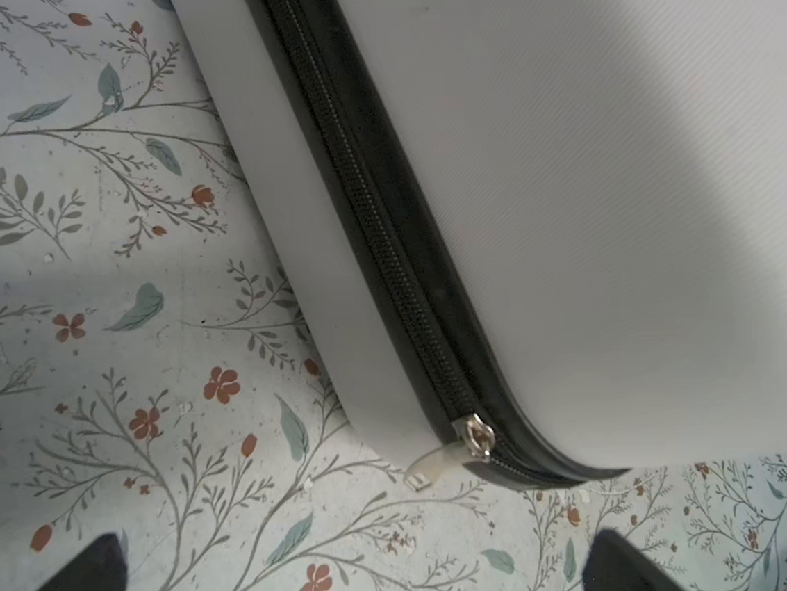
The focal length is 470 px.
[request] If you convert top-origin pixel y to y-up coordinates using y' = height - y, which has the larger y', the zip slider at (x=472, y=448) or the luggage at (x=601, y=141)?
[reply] the luggage
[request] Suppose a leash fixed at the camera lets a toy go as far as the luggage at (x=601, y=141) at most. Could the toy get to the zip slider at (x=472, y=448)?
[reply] no
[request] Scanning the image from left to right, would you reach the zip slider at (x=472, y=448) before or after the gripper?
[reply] after
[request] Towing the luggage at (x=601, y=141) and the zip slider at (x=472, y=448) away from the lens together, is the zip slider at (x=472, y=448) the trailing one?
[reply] no
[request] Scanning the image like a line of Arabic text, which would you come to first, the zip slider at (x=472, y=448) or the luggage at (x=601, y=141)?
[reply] the luggage
